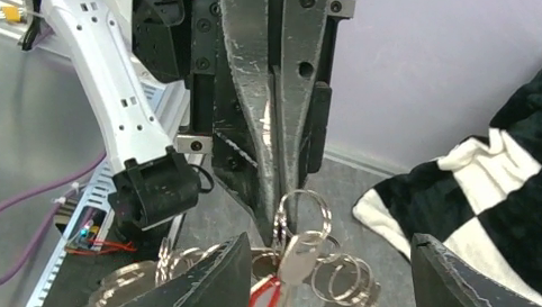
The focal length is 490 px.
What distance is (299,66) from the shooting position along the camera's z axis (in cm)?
22.9

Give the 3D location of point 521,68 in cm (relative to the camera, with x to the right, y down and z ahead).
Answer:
(39.6, -13.7, 73.3)

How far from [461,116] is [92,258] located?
0.616 metres

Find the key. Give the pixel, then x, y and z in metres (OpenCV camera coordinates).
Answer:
[290, 267], at (0.008, 0.045, 0.191)

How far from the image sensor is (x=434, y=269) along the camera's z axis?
0.108 meters

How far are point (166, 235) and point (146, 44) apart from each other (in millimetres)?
332

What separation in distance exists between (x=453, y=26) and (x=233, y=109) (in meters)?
0.574

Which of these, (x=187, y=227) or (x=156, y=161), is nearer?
(x=156, y=161)

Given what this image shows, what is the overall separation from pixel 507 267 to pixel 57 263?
0.577m

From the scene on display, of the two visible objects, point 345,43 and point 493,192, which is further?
point 345,43

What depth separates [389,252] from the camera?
747mm

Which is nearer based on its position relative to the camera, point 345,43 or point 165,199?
point 165,199

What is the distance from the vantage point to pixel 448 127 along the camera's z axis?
0.844m

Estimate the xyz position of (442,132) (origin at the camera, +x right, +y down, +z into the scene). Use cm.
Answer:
(31.1, -3.9, 85.2)

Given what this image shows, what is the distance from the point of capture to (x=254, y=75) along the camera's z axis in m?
0.221

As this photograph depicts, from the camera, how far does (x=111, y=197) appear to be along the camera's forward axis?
1.875ft

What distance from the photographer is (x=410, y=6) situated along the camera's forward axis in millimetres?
705

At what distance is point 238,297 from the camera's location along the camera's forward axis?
127 millimetres
